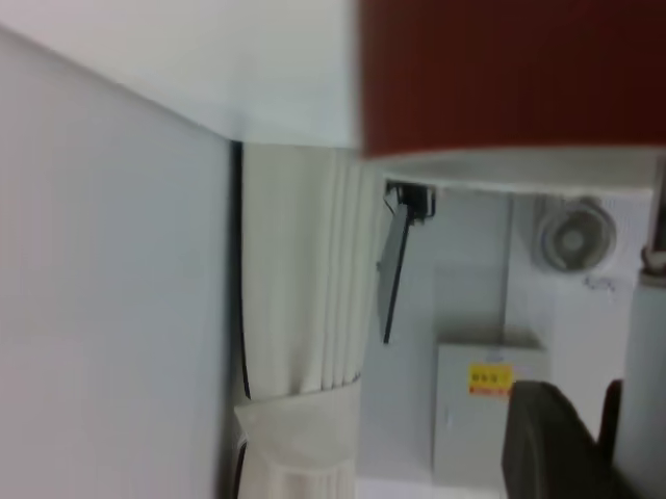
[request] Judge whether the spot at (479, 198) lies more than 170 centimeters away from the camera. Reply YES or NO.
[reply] YES
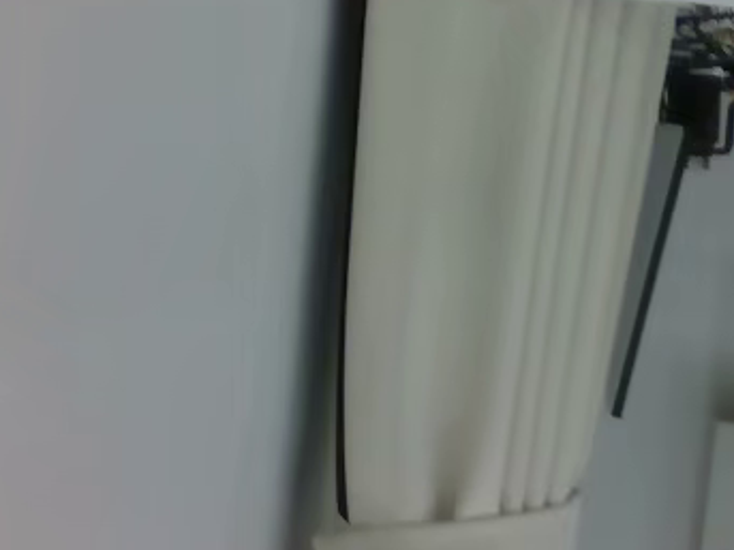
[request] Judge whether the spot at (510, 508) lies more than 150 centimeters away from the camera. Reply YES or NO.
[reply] NO
